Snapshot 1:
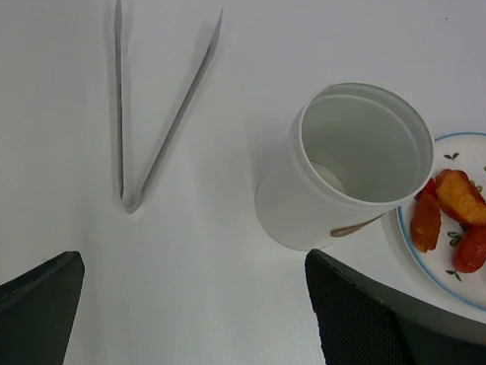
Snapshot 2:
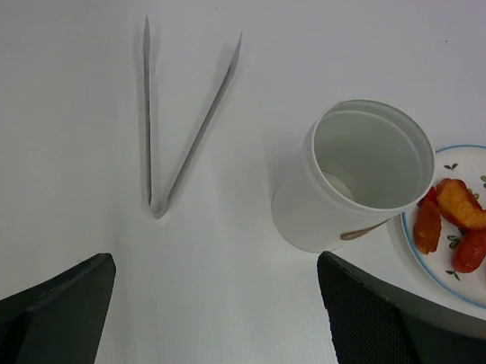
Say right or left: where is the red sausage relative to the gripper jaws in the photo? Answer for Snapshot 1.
Right.
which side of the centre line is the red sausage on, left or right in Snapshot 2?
Right.
